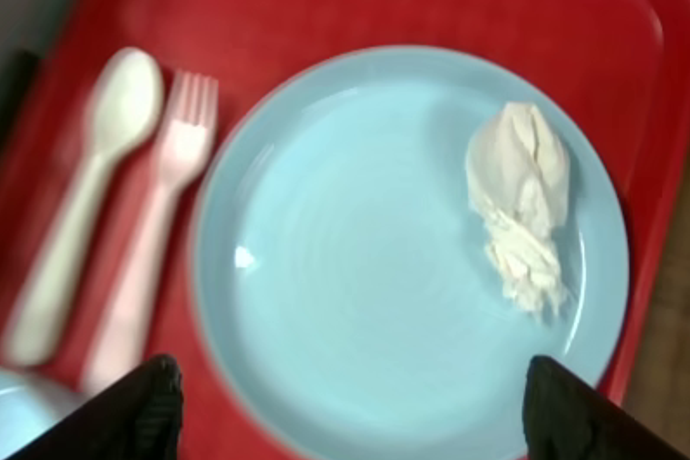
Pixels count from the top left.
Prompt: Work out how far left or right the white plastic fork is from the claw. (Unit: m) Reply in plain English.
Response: The left/right displacement of the white plastic fork relative to the tool tip is 0.085 metres left.

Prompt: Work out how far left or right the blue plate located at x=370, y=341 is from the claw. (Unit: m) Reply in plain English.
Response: The left/right displacement of the blue plate located at x=370, y=341 relative to the tool tip is 0.008 metres right.

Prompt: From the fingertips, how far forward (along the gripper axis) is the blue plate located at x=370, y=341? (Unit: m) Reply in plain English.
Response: Only counting the approach direction, the blue plate located at x=370, y=341 is forward of the fingertip plane by 0.129 metres.

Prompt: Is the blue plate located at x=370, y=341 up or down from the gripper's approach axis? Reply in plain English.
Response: For pointing at the blue plate located at x=370, y=341, the required vertical shift in the gripper's own frame is down.

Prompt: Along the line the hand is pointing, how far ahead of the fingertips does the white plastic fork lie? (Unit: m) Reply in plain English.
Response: In the gripper's forward direction, the gap from the tips to the white plastic fork measures 0.185 metres.

